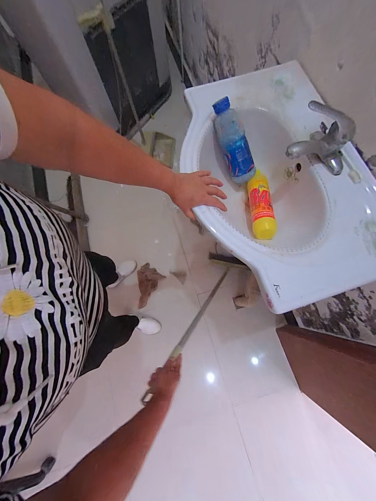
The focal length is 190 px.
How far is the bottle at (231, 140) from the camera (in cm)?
52.5
